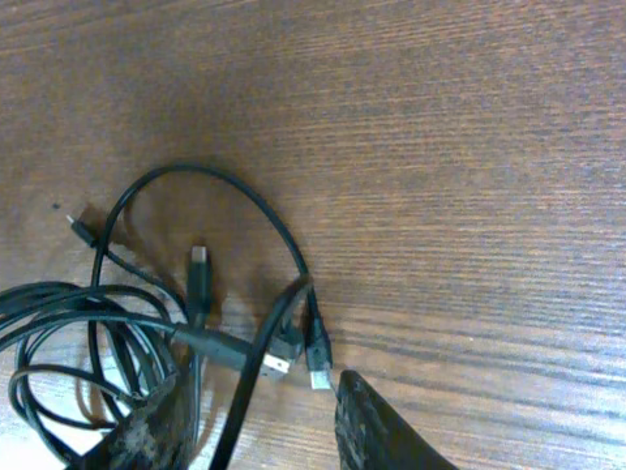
So is the point at (548,69) further from the camera than 300 mm, would you say? Format: JSON
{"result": false}
Report the depth value at the point at (523,229). Report lengths in millimetres. Format: JSON
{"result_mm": 155}
Less than 80 mm from the camera: is that where the point at (421,157) is? Format: JSON
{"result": false}
